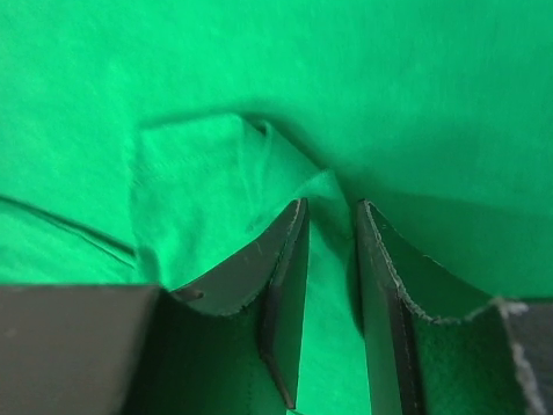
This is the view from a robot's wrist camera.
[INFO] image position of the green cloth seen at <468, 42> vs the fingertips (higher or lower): Higher.
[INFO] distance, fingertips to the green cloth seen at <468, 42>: 6.7cm.
